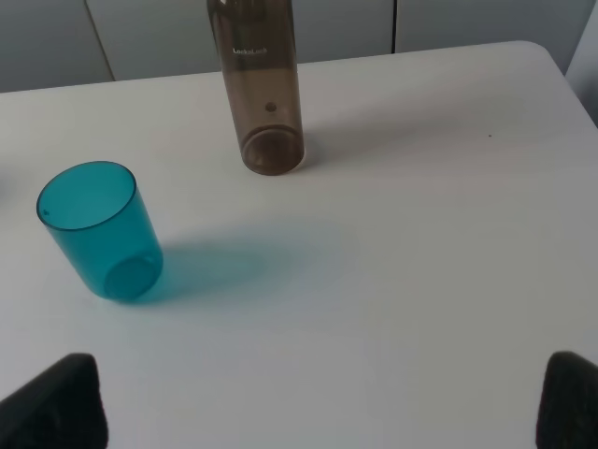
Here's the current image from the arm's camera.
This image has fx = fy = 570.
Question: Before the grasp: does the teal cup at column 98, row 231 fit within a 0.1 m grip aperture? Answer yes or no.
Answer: yes

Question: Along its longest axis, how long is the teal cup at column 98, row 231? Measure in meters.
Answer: 0.106

